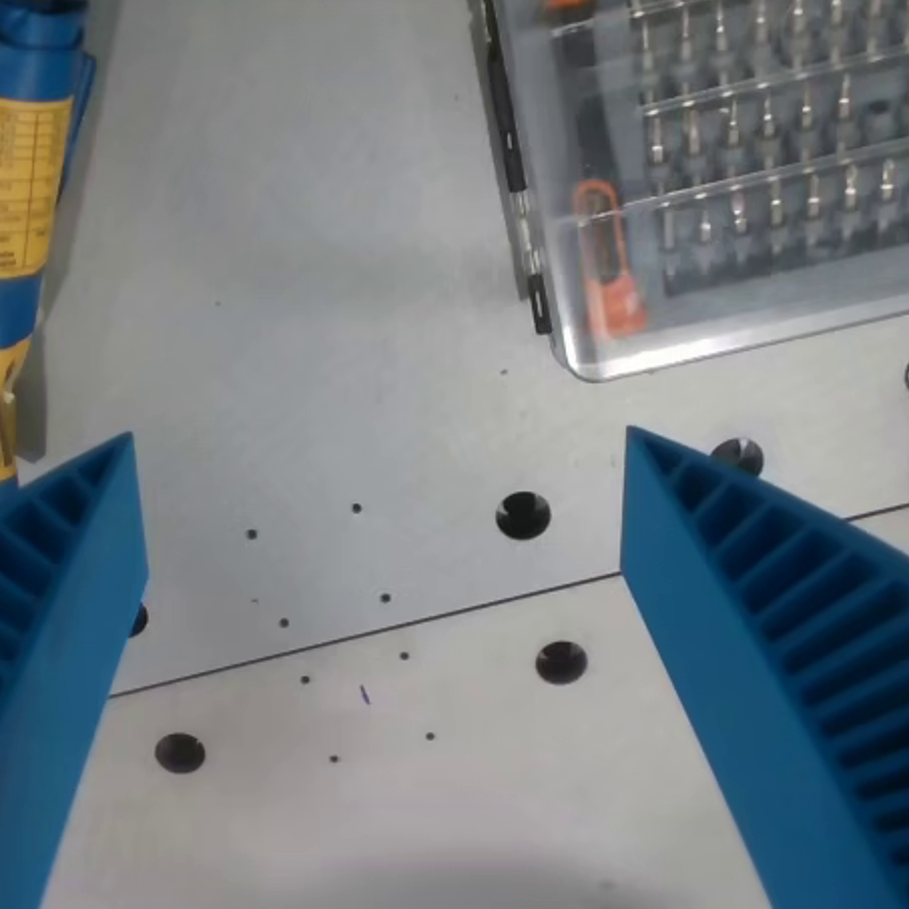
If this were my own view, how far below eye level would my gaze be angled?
64°
